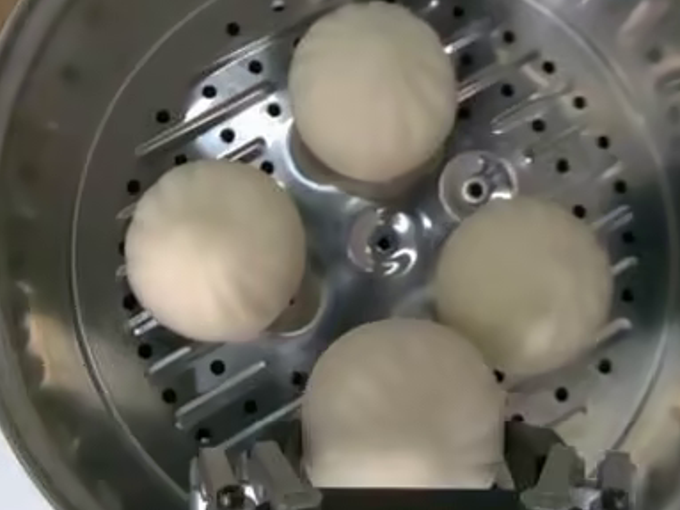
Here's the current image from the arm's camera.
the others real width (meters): 0.071
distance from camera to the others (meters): 0.234
